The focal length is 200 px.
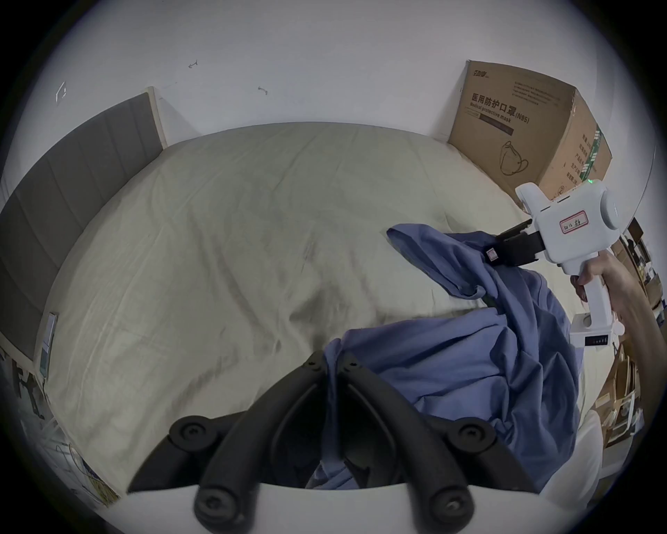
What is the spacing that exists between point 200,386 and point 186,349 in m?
0.04

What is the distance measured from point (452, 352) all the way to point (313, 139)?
2.087ft

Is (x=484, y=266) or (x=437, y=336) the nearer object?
(x=437, y=336)

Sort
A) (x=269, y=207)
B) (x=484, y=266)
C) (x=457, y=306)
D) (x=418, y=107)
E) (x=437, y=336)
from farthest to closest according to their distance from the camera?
(x=418, y=107), (x=269, y=207), (x=484, y=266), (x=457, y=306), (x=437, y=336)

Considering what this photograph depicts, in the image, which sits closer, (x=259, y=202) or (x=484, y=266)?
(x=484, y=266)

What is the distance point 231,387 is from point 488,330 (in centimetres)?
26.4

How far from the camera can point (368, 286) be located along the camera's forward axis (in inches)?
8.58

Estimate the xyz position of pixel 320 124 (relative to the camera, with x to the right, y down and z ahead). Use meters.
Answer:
(-0.054, -0.590, 0.677)

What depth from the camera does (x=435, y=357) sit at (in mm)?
149

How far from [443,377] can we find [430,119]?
1077 millimetres

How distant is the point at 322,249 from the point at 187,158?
0.63 meters

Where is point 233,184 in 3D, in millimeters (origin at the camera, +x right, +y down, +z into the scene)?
(-204, -169, 346)

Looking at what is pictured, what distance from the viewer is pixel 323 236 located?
0.26m

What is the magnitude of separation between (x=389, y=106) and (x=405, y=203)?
73.0 cm

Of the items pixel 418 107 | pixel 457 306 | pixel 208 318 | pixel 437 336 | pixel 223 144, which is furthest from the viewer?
pixel 418 107

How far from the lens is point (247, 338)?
17.3 centimetres

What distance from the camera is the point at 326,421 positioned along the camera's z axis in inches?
3.13

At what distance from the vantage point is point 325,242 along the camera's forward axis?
0.839 ft

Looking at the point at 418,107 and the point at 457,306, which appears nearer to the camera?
the point at 457,306

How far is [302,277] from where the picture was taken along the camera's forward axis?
221mm

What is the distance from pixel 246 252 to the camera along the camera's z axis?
0.778ft

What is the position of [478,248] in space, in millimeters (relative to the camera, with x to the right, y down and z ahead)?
(225, -30, 254)

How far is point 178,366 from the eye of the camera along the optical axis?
5.67 inches
